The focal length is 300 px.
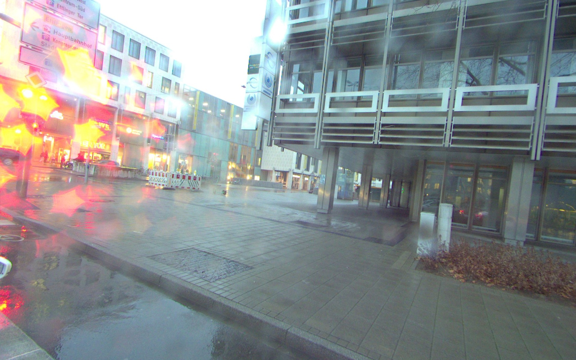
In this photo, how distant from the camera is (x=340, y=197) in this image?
43.2 metres

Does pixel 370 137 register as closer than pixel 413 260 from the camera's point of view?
No

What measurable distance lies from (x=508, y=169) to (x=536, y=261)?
8703 millimetres

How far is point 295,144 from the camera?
14630 millimetres

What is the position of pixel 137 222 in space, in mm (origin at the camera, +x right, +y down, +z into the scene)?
(-3767, 829, 7362)

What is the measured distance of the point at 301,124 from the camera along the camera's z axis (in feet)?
47.5

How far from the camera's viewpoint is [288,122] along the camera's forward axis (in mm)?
13613

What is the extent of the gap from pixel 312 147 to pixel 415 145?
5.44 metres

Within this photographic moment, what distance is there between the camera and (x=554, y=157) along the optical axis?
10.1 meters

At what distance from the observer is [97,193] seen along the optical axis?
12.7 m

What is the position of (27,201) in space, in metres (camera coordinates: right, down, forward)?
(-8.03, 0.41, 9.07)

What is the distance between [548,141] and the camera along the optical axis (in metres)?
9.14

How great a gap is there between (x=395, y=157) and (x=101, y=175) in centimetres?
2212

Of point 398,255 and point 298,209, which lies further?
point 298,209

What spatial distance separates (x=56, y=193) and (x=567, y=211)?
116ft

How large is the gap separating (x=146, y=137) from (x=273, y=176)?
35.3 meters

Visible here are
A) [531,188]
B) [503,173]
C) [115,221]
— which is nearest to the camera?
[115,221]

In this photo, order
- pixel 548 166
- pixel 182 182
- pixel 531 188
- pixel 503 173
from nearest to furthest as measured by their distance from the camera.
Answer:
pixel 531 188 < pixel 548 166 < pixel 503 173 < pixel 182 182

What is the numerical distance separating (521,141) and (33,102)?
4746 centimetres

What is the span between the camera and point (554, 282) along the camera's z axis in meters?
5.63

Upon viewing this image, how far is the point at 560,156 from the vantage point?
985 centimetres

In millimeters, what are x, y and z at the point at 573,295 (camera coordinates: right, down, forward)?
(5044, 1841, 5258)

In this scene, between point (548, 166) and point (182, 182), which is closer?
point (548, 166)
